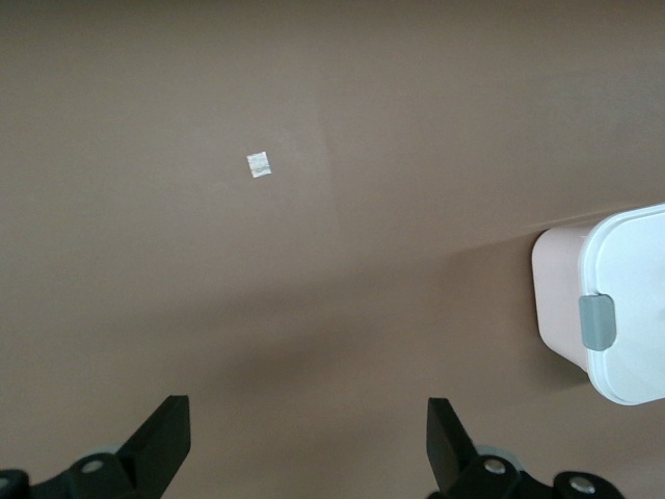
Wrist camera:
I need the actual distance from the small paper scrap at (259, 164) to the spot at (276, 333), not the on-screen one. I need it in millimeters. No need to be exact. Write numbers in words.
two hundred twenty-six millimetres

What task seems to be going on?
It isn't clear, but the robot may be about to pick up the small white square or put it in the lidded container.

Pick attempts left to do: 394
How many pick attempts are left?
There are 394 pick attempts left.

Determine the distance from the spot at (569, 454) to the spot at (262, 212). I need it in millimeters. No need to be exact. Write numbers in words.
six hundred twenty-four millimetres

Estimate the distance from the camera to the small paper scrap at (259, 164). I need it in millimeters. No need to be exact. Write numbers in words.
five hundred twenty-two millimetres

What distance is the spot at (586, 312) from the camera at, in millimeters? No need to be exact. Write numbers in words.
four hundred sixty-one millimetres

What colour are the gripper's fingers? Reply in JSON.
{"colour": "black"}

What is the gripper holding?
The gripper isn't holding anything.

